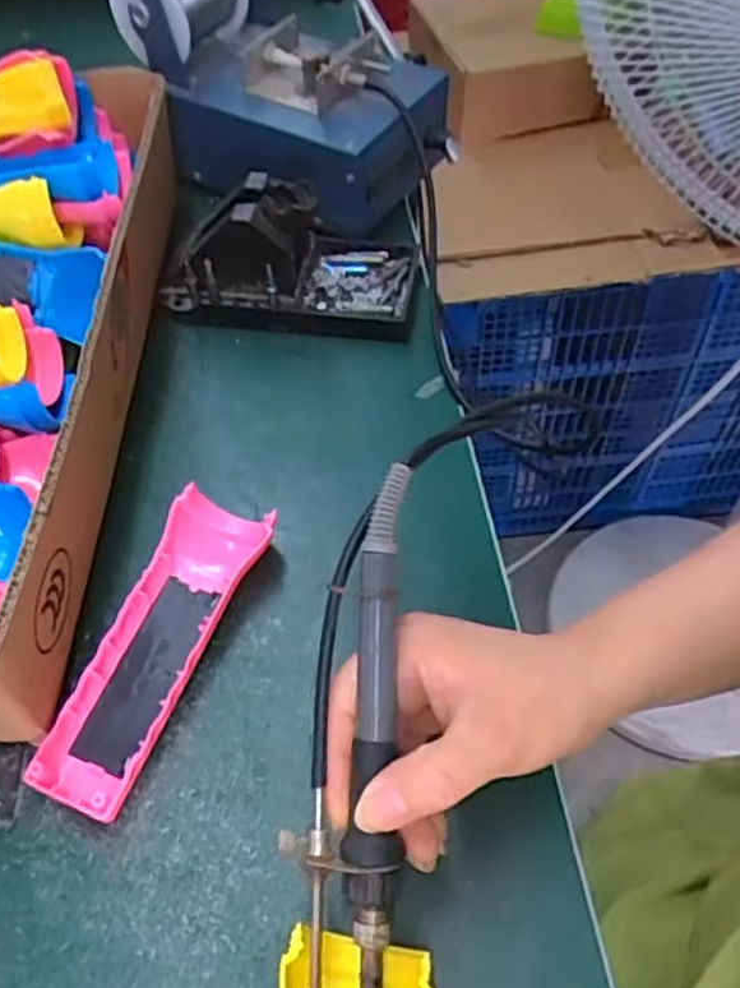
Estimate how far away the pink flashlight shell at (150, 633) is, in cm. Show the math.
Edge pixels: (229, 511), (65, 807)
Physical size ≈ 15.6 cm
Size in the image = √((229 - 65)² + (807 - 511)²) = 338 px
Focal length ≈ 770 px
Depth = focal length × physical size / size in the image = 770 × 15.6 / 338 = 35.5 cm
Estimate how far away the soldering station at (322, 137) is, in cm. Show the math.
Edge pixels: (186, 73), (441, 156)
Physical size ≈ 18.2 cm
Size in the image = √((441 - 186)² + (156 - 73)²) = 268 px
Depth = focal length × physical size / size in the image = 770 × 18.2 / 268 = 52.3 cm
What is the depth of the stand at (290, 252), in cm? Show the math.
Edge pixels: (175, 249), (417, 281)
Physical size ≈ 14.9 cm
Size in the image = √((417 - 175)² + (281 - 249)²) = 244 px
Depth = focal length × physical size / size in the image = 770 × 14.9 / 244 = 47.0 cm
